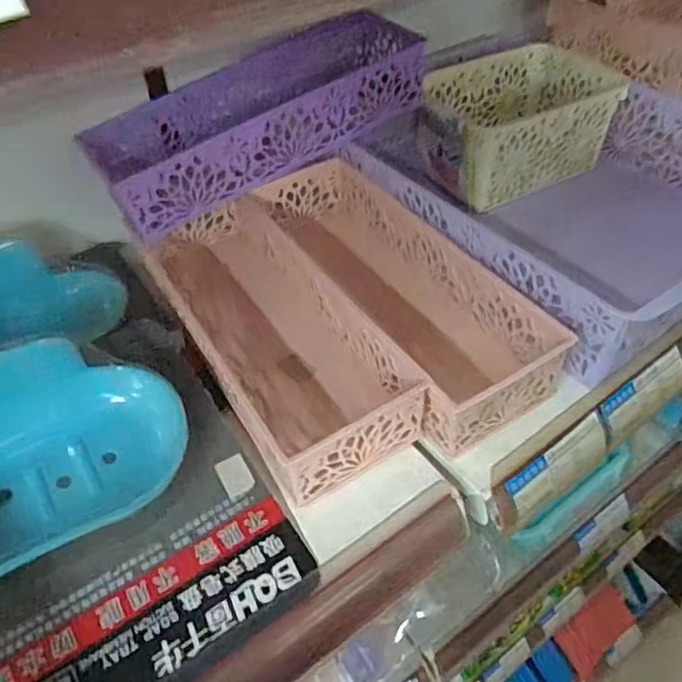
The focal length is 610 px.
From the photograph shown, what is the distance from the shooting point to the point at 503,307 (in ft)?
1.252

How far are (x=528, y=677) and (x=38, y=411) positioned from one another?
929 mm

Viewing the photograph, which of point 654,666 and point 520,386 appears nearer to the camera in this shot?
point 520,386

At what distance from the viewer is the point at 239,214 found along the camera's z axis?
1.617ft

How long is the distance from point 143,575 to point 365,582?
0.113m

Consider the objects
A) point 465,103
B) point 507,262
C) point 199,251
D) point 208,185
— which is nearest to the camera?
point 507,262

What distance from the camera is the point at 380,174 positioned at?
0.455m

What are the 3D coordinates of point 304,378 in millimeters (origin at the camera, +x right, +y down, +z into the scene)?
(-23, 23, 394)

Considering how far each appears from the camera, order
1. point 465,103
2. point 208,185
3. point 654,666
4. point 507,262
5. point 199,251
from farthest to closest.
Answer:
point 654,666
point 465,103
point 199,251
point 208,185
point 507,262

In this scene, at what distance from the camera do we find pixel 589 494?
637mm

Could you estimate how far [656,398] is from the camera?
388mm

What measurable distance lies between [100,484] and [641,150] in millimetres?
493

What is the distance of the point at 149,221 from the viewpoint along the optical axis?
1.356 ft

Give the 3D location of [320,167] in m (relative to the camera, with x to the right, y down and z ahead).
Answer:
(-0.016, -0.139, 0.485)

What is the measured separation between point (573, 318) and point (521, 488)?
0.339ft

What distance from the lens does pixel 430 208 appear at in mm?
428

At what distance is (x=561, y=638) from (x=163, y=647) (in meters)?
0.930

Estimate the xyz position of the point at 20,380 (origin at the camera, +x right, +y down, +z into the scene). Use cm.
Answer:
(-18.2, 2.2, 35.5)

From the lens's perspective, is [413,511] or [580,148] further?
[580,148]

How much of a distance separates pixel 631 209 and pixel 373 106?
257 mm

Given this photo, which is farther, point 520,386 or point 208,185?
point 208,185

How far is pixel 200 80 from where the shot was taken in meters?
0.458

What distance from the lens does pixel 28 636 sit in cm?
29.5
